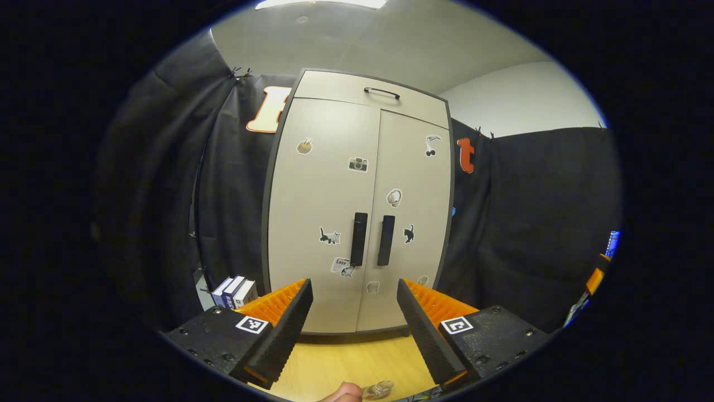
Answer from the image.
Measured from the camera, the cabinet seen at 357,201 is 0.428 meters away.
Of the surface at 210,257 and the surface at 362,199, the one farther from the camera is the surface at 210,257.
The vector from the surface at 210,257 to the cabinet seen at 357,201 has a length of 0.729 meters.
Looking through the camera, the surface at 448,105 is about 0.504 meters away.
